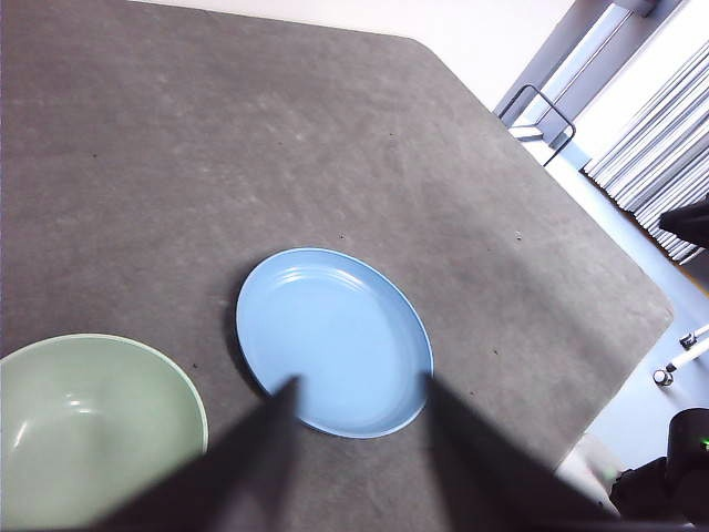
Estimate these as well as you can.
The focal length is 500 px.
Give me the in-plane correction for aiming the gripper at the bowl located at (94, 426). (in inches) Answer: left: 7.2 inches, then down: 6.0 inches
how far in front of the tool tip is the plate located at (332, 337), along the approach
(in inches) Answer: 12.6 inches
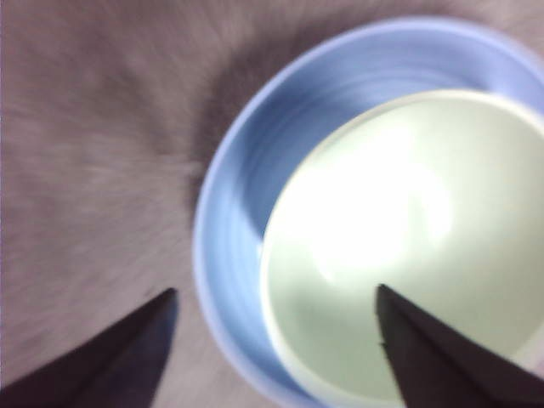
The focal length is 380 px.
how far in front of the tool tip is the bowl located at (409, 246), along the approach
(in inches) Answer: 3.2 inches
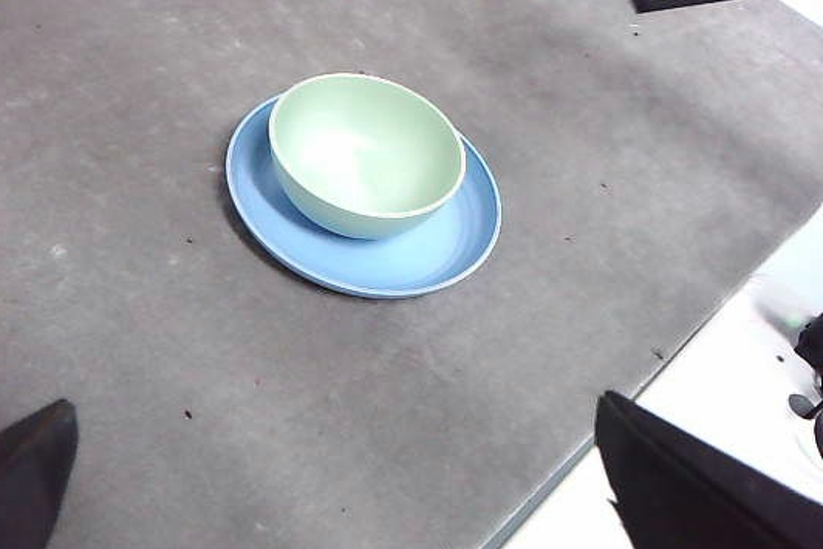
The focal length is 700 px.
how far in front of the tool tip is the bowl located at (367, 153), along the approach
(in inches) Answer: 16.4 inches
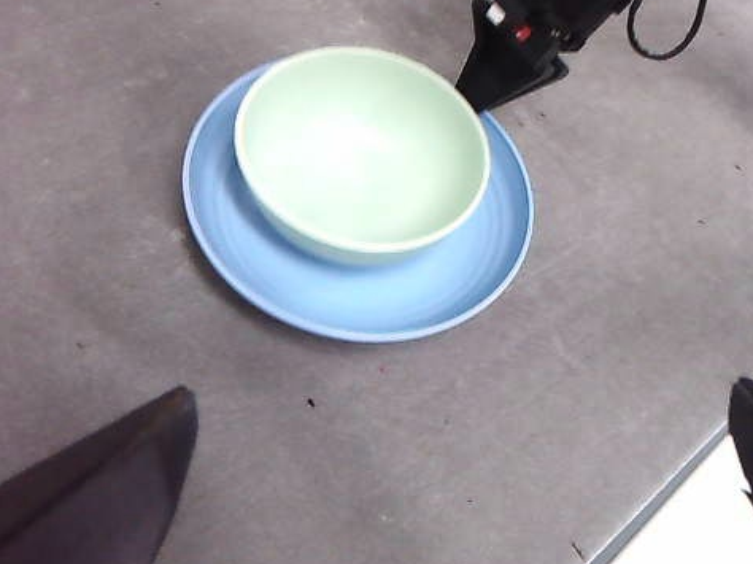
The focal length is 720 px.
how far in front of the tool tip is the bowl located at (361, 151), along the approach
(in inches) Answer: 13.7 inches
